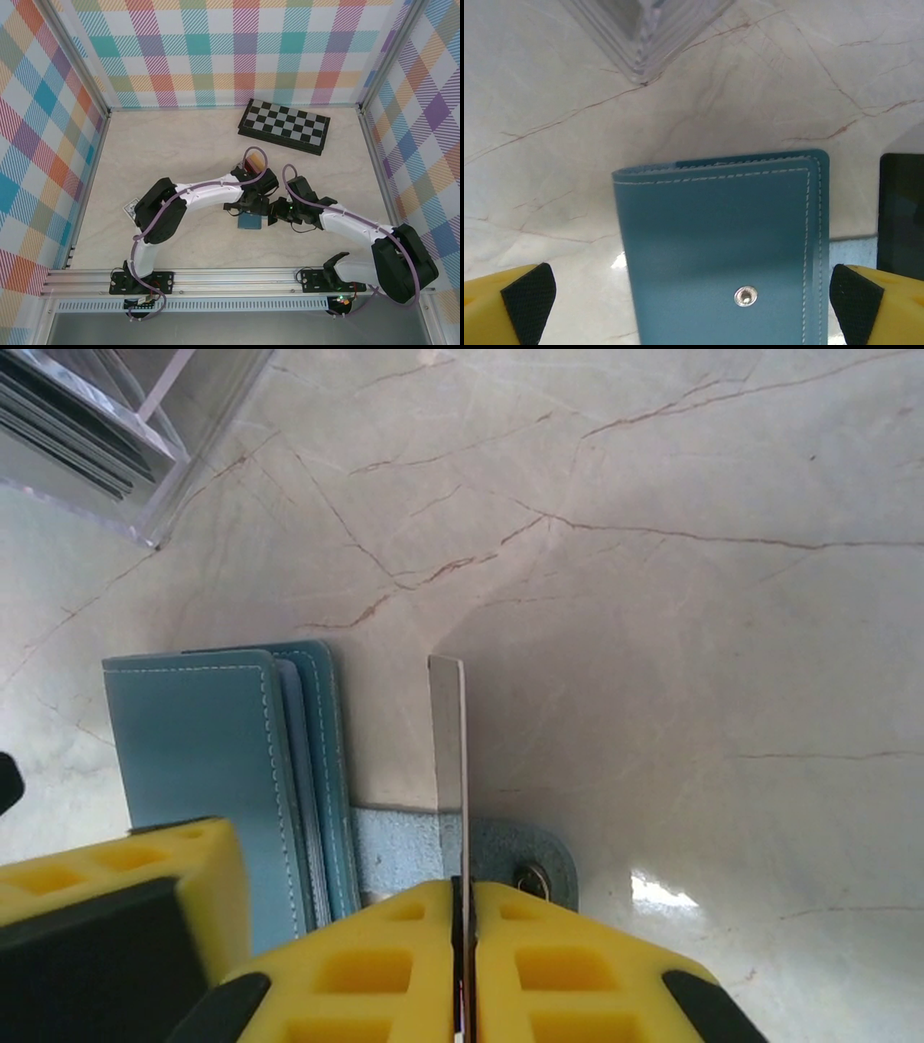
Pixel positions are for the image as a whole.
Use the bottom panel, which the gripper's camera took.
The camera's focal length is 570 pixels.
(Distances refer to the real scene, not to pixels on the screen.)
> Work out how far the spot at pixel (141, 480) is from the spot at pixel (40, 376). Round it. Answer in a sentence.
The actual distance between the spot at pixel (141, 480) and the spot at pixel (40, 376) is close to 4 cm.
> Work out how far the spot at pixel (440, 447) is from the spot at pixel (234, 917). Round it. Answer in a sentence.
The actual distance between the spot at pixel (440, 447) and the spot at pixel (234, 917) is close to 10 cm.
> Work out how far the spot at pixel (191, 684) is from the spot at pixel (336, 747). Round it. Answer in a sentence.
The actual distance between the spot at pixel (191, 684) and the spot at pixel (336, 747) is close to 4 cm.
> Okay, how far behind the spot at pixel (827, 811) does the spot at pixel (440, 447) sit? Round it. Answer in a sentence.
Along the depth axis, the spot at pixel (440, 447) lies beyond the spot at pixel (827, 811) by 2 cm.
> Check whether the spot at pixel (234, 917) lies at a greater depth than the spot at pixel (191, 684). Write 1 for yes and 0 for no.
0
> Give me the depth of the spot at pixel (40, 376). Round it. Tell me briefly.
The spot at pixel (40, 376) sits 11 cm from the camera.
